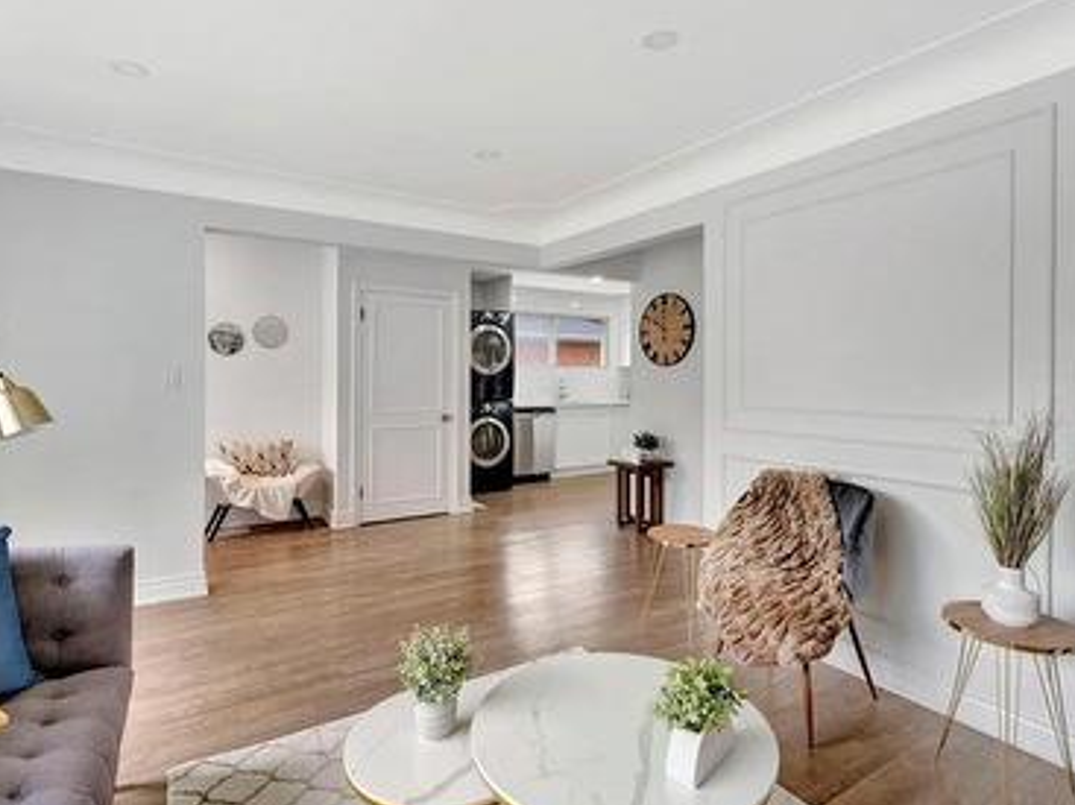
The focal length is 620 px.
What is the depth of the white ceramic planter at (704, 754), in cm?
125.1
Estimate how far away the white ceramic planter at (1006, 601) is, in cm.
185.5
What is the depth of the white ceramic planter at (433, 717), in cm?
146.2
